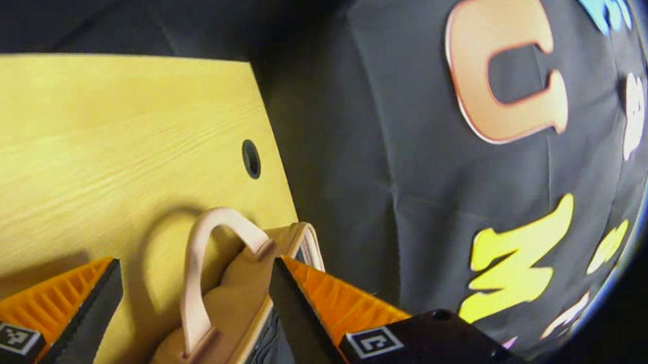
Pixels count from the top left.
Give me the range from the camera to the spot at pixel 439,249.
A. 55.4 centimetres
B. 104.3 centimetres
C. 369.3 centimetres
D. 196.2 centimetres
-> A
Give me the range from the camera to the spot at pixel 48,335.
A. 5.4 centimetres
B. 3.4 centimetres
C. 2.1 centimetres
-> A
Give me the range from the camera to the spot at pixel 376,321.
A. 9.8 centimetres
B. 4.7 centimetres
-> A
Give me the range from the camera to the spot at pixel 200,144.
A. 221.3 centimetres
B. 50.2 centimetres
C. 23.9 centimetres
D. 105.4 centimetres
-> C
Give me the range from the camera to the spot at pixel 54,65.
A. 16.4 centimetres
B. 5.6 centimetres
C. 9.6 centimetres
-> C
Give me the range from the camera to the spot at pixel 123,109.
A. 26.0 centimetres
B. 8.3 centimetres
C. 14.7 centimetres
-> C
